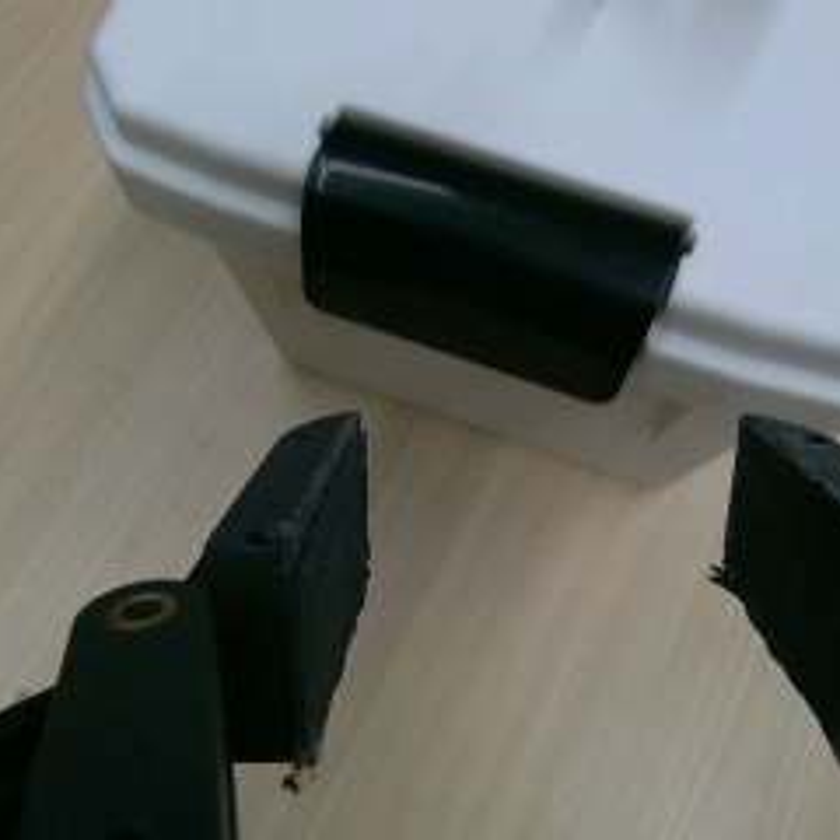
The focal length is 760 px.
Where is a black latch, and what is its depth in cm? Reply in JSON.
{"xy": [512, 271], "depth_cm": 13.4}
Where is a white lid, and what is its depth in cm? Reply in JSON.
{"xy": [789, 117], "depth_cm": 14.5}
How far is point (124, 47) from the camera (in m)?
0.142
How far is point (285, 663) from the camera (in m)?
0.071
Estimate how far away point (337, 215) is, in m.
0.135
